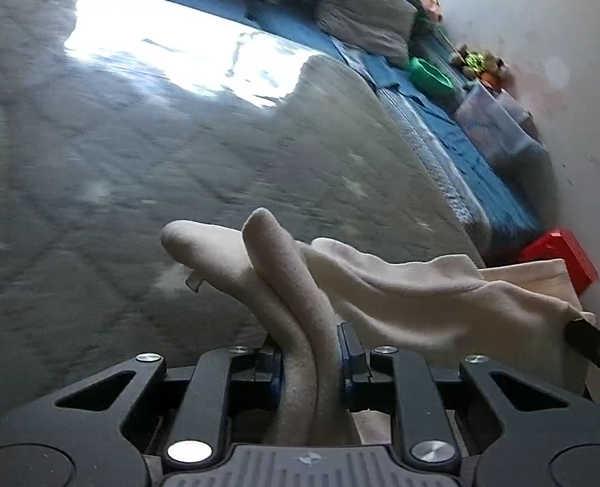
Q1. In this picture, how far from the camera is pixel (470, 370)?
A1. roughly 0.090m

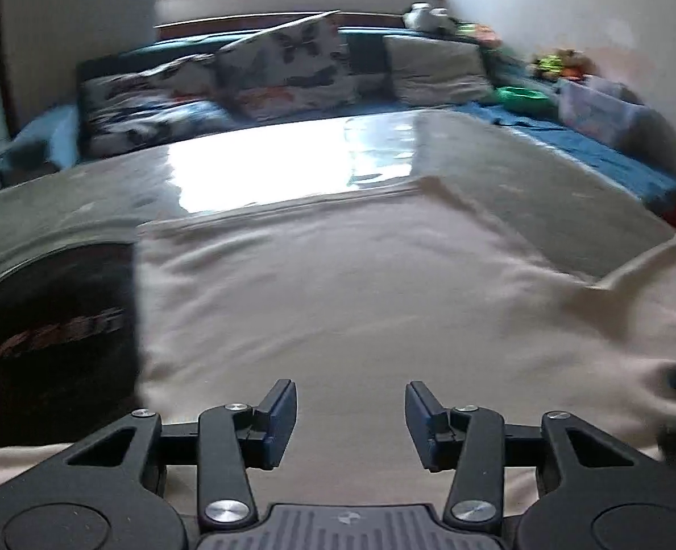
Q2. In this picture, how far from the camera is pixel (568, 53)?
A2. roughly 1.821m

